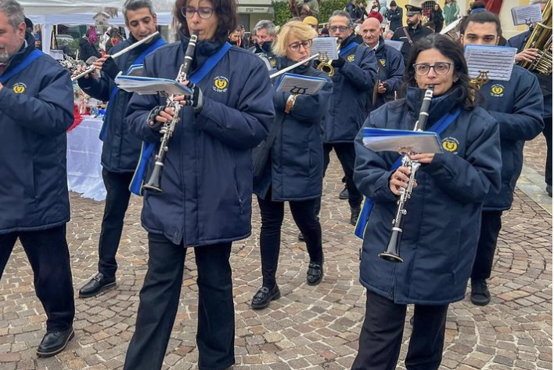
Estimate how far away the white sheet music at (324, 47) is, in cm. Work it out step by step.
Endpoints: (310, 49), (338, 49)
Actual size: about 25.1 cm
Size in pixels = 338 - 310 = 28 px
Focal length: about 560 px
Distance = focal length * actual size / size in pixels = 560 * 25.1 / 28 = 502.0 cm
